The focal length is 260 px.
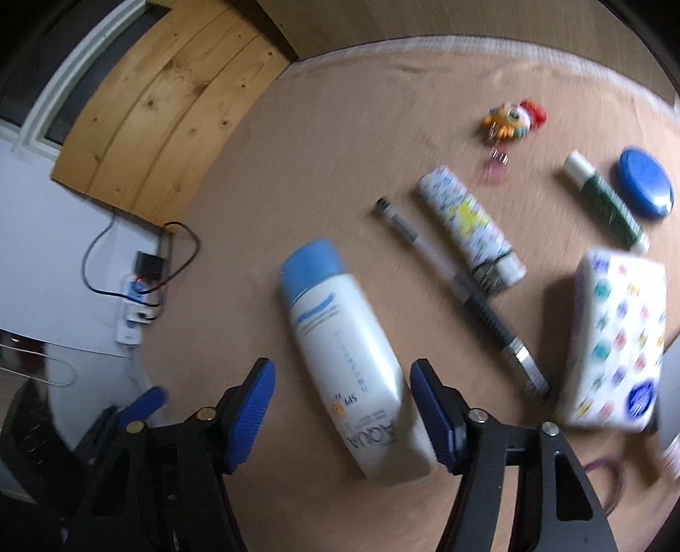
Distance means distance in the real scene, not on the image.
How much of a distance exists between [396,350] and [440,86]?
0.216m

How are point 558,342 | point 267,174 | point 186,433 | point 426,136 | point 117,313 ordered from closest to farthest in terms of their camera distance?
1. point 186,433
2. point 558,342
3. point 426,136
4. point 267,174
5. point 117,313

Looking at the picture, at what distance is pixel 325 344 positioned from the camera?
12.5cm

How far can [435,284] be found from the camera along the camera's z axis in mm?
136

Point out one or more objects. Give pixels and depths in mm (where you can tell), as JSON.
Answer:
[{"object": "blue round tin", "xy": [646, 183]}, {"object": "white lotion bottle", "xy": [344, 353], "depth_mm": 120}, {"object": "toy keychain", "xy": [514, 119], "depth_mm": 110}, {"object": "patterned tube", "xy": [468, 229], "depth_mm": 123}, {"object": "tissue pack", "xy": [616, 348]}, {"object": "pen", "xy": [459, 293], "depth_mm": 128}]

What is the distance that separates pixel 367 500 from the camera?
123mm

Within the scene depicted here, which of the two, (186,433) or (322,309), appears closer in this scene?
(186,433)

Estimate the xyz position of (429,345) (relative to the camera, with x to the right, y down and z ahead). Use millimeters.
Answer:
(46, 27, 131)

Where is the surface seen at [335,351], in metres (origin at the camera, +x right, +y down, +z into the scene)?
(-0.003, 0.027, 0.122)

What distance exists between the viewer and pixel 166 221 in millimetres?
326

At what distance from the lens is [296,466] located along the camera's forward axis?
15.3 cm

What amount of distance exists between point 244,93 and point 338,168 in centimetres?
30.1

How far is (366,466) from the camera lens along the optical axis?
0.108 metres

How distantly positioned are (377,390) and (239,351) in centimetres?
13.7

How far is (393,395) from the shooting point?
111mm

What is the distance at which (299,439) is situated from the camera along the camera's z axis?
157mm

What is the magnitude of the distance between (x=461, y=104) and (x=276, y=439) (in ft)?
0.948

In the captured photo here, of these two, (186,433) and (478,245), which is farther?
(478,245)
